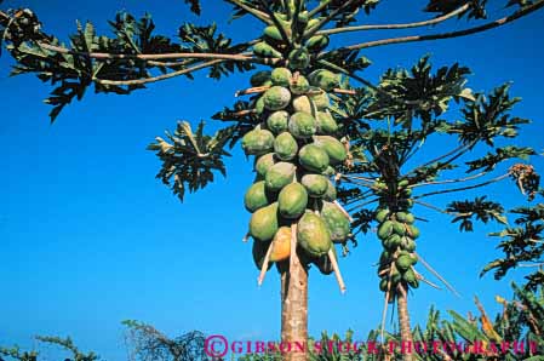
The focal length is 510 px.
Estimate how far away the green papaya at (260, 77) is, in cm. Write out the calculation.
Endpoints: (249, 80), (270, 75)
True size ≈ 21.2 cm
Size in the image = √((270 − 249)² + (80 − 75)²) = 22 px
Depth = focal length × true size ÷ size in the image = 510 × 21.2 ÷ 22 = 491.5 cm
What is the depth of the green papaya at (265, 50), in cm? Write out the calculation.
Endpoints: (255, 43), (279, 57)
True size ≈ 26.6 cm
Size in the image = √((279 − 255)² + (57 − 43)²) = 28 px
Depth = focal length × true size ÷ size in the image = 510 × 26.6 ÷ 28 = 484.5 cm
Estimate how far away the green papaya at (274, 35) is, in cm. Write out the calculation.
Endpoints: (263, 34), (281, 34)
True size ≈ 16.8 cm
Size in the image = 281 − 263 = 18 px
Depth = focal length × true size ÷ size in the image = 510 × 16.8 ÷ 18 = 476.0 cm
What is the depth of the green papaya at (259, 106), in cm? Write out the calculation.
Endpoints: (262, 96), (258, 114)
True size ≈ 16.7 cm
Size in the image = √((262 − 258)² + (114 − 96)²) = 18 px
Depth = focal length × true size ÷ size in the image = 510 × 16.7 ÷ 18 = 473.2 cm
